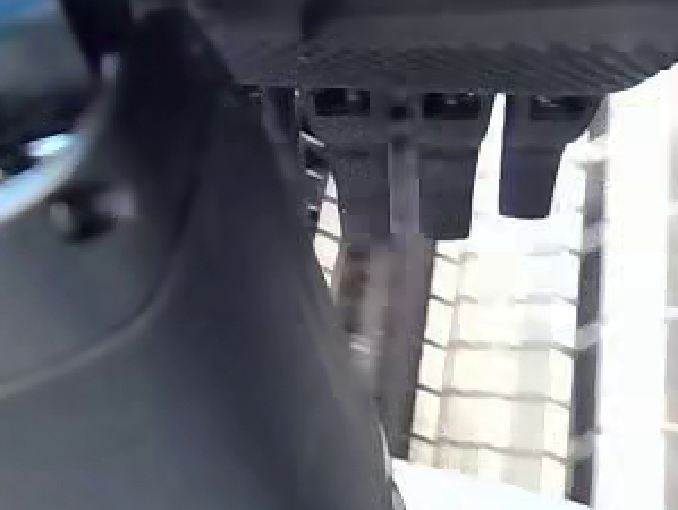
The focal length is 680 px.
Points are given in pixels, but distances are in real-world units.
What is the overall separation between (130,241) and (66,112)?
0.011 meters

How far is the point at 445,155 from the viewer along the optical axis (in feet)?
0.437

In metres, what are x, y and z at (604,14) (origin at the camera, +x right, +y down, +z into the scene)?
(0.025, -0.022, 0.059)

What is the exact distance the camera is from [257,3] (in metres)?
0.059

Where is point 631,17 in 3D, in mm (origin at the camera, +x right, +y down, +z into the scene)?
(27, -22, 58)

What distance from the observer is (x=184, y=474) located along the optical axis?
6.5 centimetres

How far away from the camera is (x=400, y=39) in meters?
0.063

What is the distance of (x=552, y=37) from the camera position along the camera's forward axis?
63 mm

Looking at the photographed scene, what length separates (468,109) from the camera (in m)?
0.122

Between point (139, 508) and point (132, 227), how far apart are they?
0.083 feet

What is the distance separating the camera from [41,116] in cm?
5.6

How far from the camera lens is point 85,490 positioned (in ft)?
0.206

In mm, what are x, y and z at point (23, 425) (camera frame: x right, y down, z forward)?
(-24, 13, 59)

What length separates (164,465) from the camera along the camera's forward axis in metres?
0.064
